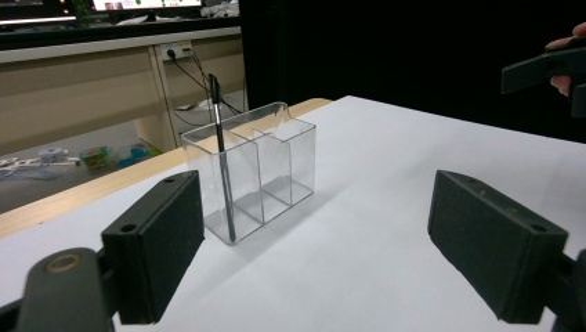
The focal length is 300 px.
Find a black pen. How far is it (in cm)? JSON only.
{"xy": [231, 216], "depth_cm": 27.5}
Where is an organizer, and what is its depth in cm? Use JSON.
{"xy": [257, 176], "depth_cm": 27.9}
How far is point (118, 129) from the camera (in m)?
2.27
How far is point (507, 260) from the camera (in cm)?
6.7
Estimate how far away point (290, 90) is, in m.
1.49
